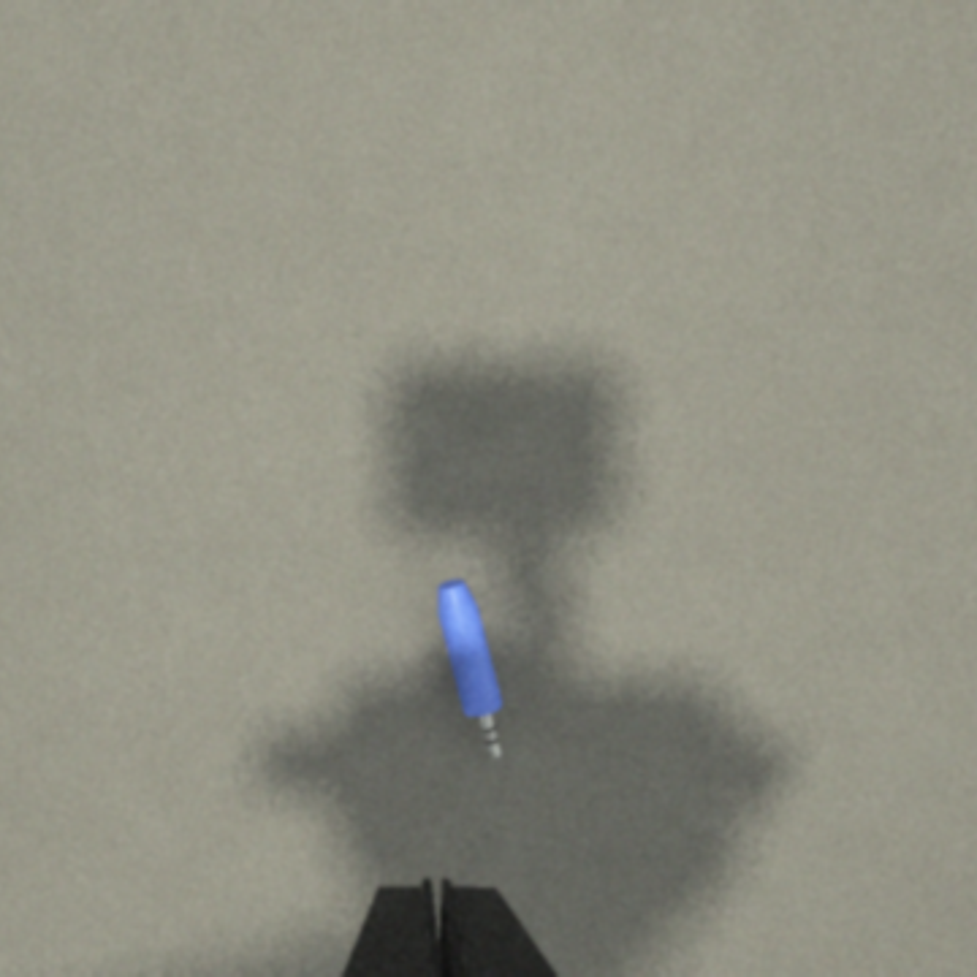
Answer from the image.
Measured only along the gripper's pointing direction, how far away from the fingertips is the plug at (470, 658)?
19.7 cm.
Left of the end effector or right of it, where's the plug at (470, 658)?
Right.
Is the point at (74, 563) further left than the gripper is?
Yep.
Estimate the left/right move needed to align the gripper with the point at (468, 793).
2.3 cm to the right.
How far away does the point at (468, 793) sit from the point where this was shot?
35.8 cm.
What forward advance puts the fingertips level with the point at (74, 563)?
20.5 cm.
